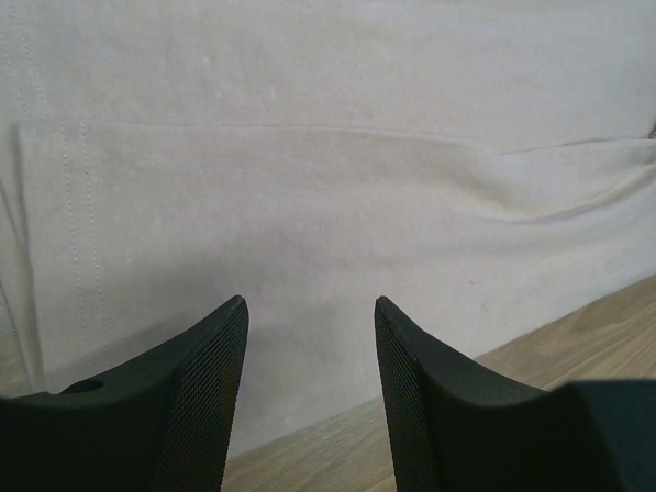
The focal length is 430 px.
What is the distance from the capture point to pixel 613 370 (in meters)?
0.294

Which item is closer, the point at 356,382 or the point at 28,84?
the point at 28,84

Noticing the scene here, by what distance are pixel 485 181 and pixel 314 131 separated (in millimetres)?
113

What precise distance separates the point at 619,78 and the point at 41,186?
39.5 cm

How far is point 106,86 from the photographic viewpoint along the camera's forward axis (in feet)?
0.580

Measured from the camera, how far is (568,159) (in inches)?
11.68

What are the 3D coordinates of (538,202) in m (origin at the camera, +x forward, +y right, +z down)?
(0.279, 0.137, -0.028)

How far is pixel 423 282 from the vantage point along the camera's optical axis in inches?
9.17

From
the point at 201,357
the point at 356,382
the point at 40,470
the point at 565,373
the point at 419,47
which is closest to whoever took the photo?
the point at 40,470

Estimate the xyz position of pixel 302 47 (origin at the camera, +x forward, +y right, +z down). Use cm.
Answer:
(21.8, -1.3, -10.0)

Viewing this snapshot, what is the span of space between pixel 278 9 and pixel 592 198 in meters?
0.245

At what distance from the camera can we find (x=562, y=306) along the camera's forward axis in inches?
10.91

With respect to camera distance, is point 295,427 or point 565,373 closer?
point 295,427

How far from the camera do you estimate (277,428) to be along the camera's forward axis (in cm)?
19.0

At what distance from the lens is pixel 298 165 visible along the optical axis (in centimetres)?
21.0

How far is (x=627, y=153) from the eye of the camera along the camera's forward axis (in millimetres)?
329

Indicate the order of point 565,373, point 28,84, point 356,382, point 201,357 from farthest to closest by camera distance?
1. point 565,373
2. point 356,382
3. point 28,84
4. point 201,357

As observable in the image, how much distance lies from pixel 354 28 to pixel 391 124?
0.183 feet

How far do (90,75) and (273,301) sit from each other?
4.77 inches

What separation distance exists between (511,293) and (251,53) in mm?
199

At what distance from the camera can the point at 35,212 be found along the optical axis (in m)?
0.160

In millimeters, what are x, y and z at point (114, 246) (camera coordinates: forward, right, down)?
(171, -85, 0)

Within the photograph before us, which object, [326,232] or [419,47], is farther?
[419,47]
